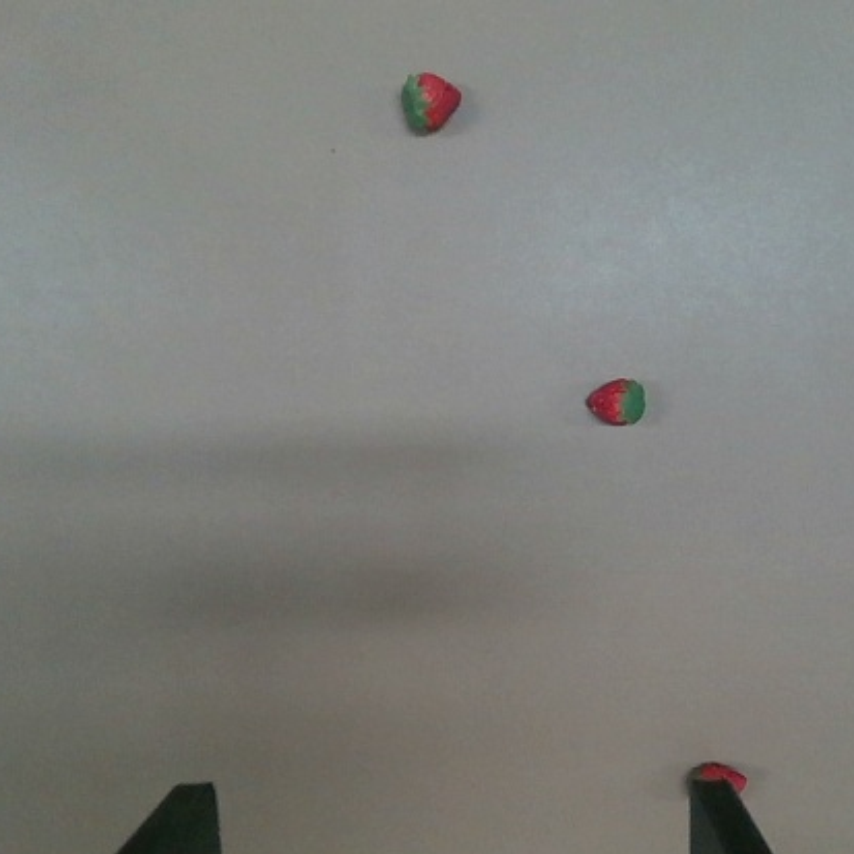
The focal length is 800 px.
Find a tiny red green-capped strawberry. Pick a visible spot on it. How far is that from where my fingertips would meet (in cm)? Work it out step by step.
Where the fingertips would meet: pixel (455, 790), depth ≈ 16.4 cm
Tiny red green-capped strawberry: pixel (431, 98), depth ≈ 48.6 cm
Ahead = object depth − fingertip depth = 48.6 − 16.4 = 32.2 cm
Right of the fingertips ≈ -3.6 cm
Down from the fingertips ≈ -30.5 cm
Straight-line distance = √(ahead² + right² + down²) = √(32.2² + (-3.6)² + (-30.5)²) = 44.5 cm
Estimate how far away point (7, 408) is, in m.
0.56
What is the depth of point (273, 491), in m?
0.56
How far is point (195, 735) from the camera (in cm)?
60.5
